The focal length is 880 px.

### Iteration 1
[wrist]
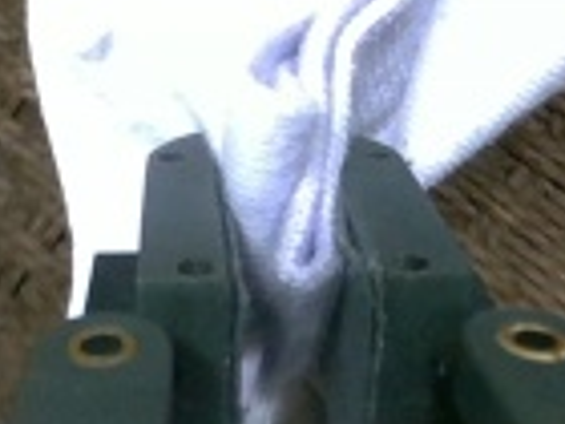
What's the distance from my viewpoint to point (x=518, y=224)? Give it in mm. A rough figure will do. About 181 millimetres.

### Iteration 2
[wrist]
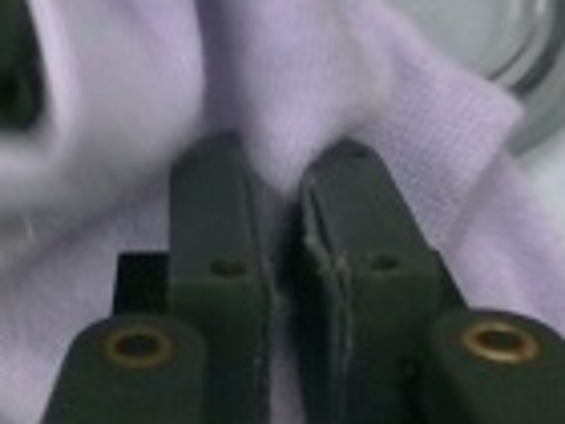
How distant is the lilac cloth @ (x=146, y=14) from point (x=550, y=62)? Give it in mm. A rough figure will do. It's about 84 millimetres.
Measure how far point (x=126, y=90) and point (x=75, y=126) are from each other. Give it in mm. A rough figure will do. About 7 millimetres apart.
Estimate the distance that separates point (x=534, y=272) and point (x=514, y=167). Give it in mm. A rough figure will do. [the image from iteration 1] Roughly 21 millimetres in a straight line.
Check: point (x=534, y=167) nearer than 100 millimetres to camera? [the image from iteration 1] nope
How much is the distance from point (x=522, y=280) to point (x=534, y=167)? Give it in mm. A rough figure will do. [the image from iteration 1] It's about 23 millimetres.
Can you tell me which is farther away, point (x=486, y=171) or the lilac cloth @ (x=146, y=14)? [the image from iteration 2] It would be point (x=486, y=171).
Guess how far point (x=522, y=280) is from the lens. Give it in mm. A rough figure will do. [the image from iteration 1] Close to 181 millimetres.
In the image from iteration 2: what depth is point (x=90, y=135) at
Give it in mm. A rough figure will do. 69 millimetres.
